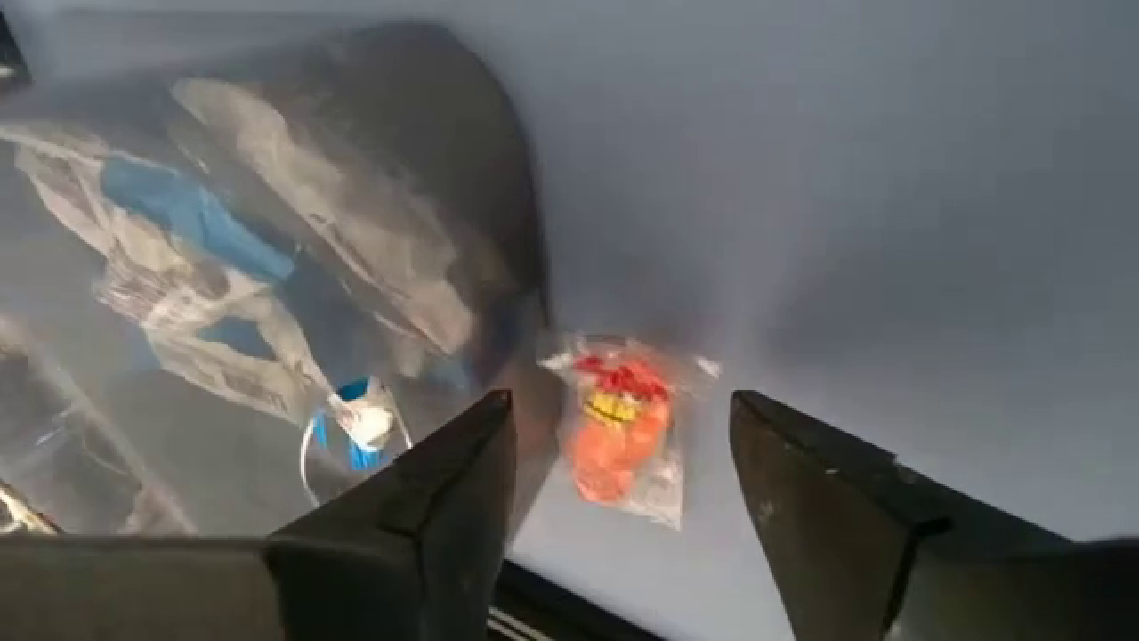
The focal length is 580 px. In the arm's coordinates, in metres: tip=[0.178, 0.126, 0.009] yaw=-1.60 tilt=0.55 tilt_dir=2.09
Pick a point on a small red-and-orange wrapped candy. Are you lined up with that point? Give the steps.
Small red-and-orange wrapped candy: at (620, 437)
Where the gripper would land: (651, 388)
Error right in the image ~ -0.005 m
Error up in the image ~ -0.012 m
Image right, in the arm's axes = (cos(yaw), sin(yaw)) = (cos(-1.60), sin(-1.60)) = (-0.029, -1.000)
Image up, in the arm's axes = (-sin(yaw), cos(yaw)) = (1.000, -0.029)
Move = error right * image right + error up * image up = -0.005 * (-0.029, -1.000) + (-0.012) * (1.000, -0.029) = (-0.012, 0.005) m
Goal = tip + move = (0.178, 0.126) + (-0.012, 0.005) = (0.166, 0.131) m
Distance to move = sqrt((-0.012)**2 + 0.005**2) = 0.013 m
Lined up (within 0.02 m)? 0.013 < 0.02, so yes
